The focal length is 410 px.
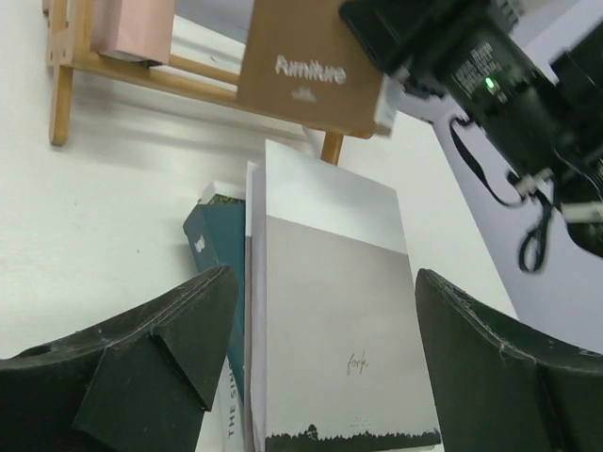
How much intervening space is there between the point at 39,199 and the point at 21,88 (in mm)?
127

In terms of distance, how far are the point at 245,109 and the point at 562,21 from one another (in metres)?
0.77

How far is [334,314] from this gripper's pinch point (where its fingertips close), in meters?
0.20

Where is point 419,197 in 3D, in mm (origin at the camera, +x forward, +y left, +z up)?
(766, -227, 55)

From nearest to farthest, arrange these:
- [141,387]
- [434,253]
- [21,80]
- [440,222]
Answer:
[141,387], [21,80], [434,253], [440,222]

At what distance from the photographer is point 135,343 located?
83mm

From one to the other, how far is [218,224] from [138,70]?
0.16 m

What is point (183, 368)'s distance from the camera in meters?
0.10

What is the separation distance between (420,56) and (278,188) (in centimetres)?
16.2

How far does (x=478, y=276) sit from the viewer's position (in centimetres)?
74.1

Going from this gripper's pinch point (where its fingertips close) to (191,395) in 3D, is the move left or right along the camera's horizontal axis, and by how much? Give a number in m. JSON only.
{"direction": "left", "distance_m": 0.037}

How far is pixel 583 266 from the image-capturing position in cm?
70.7

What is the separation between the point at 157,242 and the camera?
41.9 centimetres

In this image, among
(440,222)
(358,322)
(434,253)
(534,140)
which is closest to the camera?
(534,140)

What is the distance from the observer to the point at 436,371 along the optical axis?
112mm

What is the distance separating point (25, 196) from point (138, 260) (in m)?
0.11

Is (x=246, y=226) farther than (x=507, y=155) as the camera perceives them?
Yes

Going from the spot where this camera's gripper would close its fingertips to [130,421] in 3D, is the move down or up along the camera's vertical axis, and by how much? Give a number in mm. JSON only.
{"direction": "down", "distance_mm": 19}

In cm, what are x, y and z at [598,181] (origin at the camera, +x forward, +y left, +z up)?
(23.9, -18.6, 2.8)

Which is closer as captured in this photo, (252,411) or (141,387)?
(141,387)

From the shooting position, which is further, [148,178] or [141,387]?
[148,178]

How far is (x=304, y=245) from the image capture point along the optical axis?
1.180ft

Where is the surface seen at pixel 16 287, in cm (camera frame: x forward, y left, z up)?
(33.4, 22.0, -4.8)

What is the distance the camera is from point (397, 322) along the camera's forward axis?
383mm

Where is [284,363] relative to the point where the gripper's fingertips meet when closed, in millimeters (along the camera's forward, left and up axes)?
(146, 21, -80)

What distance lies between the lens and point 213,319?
0.415ft

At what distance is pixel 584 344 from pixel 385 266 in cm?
53.8
